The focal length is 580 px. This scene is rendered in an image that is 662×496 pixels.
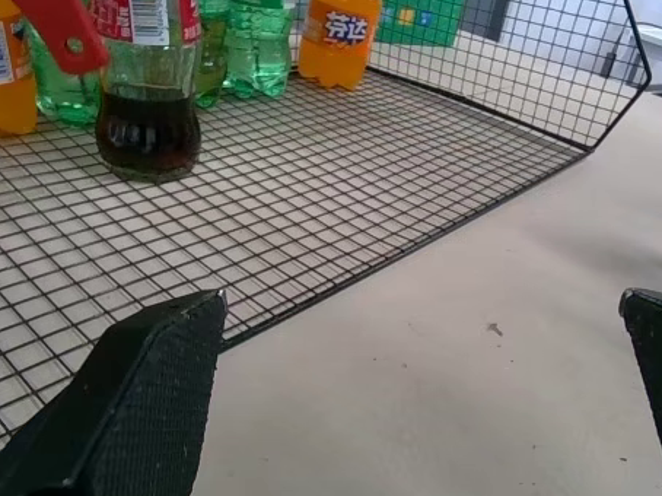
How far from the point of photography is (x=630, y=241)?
334 mm

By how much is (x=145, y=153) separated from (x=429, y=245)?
15.6 cm

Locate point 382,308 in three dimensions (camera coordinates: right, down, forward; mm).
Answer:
(23, 26, 247)

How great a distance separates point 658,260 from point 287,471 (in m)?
0.256

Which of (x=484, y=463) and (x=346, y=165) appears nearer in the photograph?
(x=484, y=463)

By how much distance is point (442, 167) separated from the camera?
397 millimetres

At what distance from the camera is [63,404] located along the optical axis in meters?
0.066

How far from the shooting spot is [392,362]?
0.219 metres

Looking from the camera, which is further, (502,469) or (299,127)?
(299,127)

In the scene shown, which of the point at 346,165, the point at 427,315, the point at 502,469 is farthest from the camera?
the point at 346,165

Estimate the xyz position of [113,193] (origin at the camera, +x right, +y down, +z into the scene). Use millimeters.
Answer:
(-110, -28, 302)

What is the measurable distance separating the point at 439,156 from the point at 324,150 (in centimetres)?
8.5

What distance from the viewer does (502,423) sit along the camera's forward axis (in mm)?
197

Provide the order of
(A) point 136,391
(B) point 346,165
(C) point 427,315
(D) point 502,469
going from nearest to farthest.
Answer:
(A) point 136,391, (D) point 502,469, (C) point 427,315, (B) point 346,165

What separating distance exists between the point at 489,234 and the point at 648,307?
23.3 cm

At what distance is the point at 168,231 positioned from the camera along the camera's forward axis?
0.277 metres

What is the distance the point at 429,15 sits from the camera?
2.266 ft

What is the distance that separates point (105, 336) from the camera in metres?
0.080

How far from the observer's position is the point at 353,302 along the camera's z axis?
0.817ft

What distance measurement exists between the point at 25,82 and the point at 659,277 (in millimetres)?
361

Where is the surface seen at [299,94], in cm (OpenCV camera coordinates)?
(-2.5, -12.9, 49.3)
